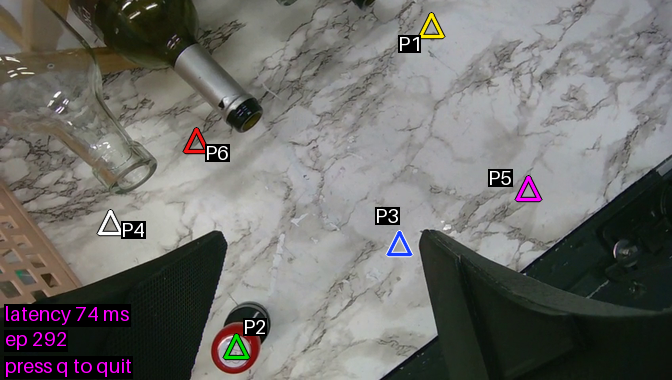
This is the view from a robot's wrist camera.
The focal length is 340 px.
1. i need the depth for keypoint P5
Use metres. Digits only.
0.37
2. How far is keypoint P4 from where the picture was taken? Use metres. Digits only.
0.32
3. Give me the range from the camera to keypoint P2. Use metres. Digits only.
0.25
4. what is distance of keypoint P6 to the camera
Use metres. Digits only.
0.34
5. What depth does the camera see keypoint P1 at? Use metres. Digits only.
0.38
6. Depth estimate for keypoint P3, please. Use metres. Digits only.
0.35
